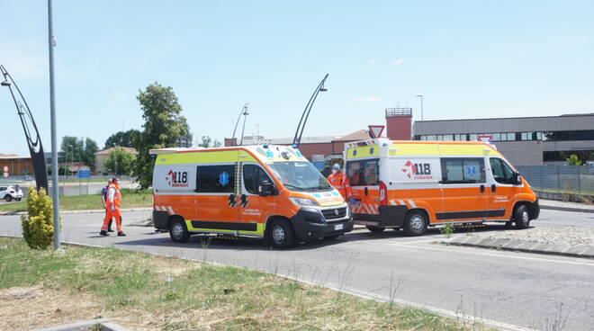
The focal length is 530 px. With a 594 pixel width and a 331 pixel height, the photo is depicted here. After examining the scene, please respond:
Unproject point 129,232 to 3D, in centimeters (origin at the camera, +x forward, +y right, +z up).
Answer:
(1777, -566, -226)

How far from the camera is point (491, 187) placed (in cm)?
1440

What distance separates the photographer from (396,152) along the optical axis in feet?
44.4

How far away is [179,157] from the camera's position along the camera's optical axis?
14.0 metres

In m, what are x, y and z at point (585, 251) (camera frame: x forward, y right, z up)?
(9.70, 5.31, -1.58)

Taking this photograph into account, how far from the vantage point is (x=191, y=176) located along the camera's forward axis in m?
13.6

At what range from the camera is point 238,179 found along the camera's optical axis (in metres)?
12.7

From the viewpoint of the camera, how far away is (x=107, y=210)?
1647 centimetres

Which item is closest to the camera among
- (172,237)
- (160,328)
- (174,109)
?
(160,328)

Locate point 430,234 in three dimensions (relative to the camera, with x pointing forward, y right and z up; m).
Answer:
(14.12, 3.58, -1.85)

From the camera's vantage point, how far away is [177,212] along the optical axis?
1384 centimetres

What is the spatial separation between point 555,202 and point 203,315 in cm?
2581

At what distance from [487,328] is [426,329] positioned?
2.02 ft

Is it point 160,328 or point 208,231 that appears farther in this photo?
point 208,231

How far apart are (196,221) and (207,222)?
371 millimetres

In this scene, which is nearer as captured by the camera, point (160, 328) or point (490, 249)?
point (160, 328)

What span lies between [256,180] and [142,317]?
690 cm

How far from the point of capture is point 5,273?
27.1 feet

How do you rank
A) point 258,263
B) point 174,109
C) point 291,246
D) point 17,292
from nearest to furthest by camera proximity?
point 17,292 → point 258,263 → point 291,246 → point 174,109

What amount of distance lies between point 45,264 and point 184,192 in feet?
16.4

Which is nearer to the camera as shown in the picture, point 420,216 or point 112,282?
point 112,282

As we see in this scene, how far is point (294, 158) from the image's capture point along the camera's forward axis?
42.4 ft

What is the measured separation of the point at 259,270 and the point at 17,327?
383 cm
